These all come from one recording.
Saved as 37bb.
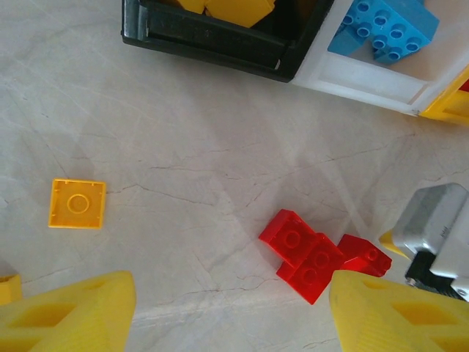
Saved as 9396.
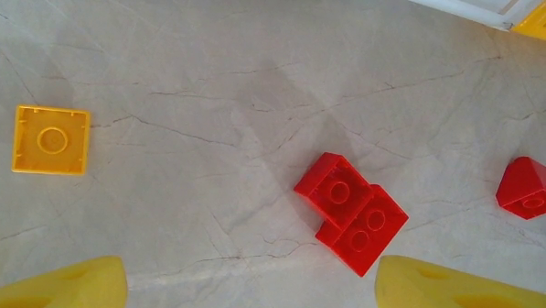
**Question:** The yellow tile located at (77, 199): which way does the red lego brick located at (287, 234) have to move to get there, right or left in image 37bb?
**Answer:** Left.

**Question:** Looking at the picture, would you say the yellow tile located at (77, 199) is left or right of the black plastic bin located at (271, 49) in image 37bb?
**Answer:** Left.

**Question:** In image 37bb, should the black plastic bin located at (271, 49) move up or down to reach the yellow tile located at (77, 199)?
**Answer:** Down.

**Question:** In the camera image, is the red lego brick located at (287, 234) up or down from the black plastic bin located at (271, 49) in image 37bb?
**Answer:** Down.

